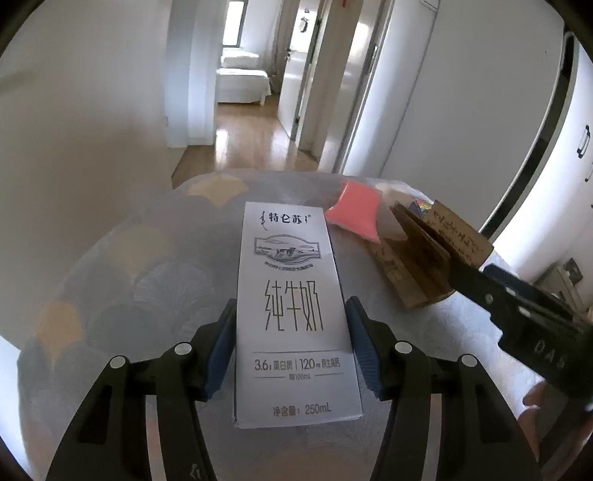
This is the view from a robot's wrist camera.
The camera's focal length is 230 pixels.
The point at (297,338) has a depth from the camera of 10 cm.
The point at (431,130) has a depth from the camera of 67 cm.
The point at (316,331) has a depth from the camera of 10 cm.
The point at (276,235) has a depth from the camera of 14 cm.
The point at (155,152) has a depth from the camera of 79 cm.
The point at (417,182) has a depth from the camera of 78 cm.
